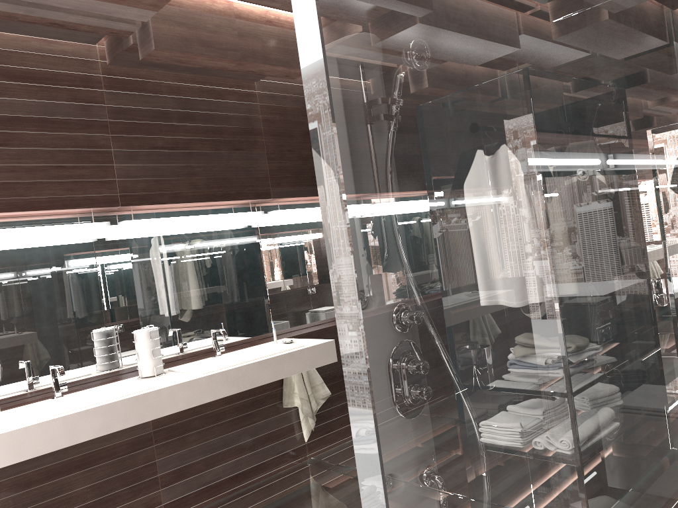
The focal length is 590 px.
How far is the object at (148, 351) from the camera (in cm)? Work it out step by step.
Edges: (146, 326), (153, 376)
Actual size ≈ 26.9 cm
Size in pixels = sqrt((153 - 146)^2 + (376 - 326)^2) = 50 px
Distance = focal length * actual size / size in pixels = 590 * 26.9 / 50 = 317.4 cm
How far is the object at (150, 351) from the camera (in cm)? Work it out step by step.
Edges: (146, 326), (153, 376)
Actual size ≈ 27.1 cm
Size in pixels = sqrt((153 - 146)^2 + (376 - 326)^2) = 50 px
Distance = focal length * actual size / size in pixels = 590 * 27.1 / 50 = 319.8 cm
